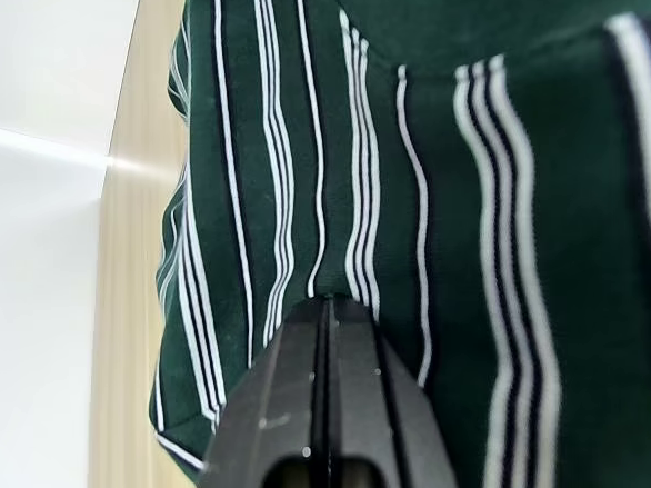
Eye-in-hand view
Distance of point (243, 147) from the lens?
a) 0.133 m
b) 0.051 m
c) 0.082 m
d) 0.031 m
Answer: a
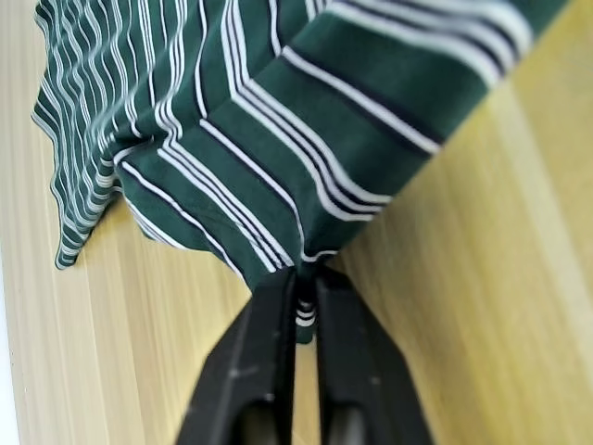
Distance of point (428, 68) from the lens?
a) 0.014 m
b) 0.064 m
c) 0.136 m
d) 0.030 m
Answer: b
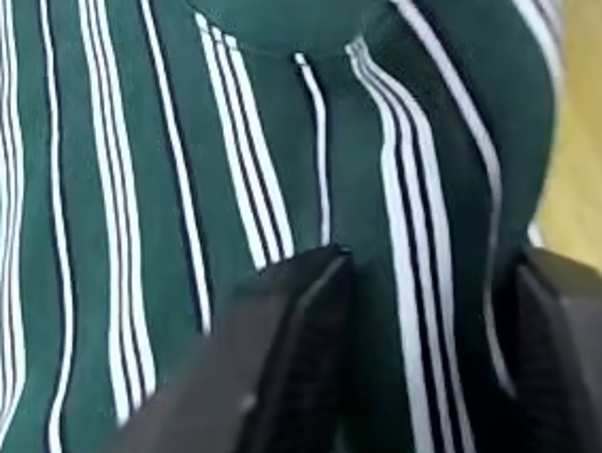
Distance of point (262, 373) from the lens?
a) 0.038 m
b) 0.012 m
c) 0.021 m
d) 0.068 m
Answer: d
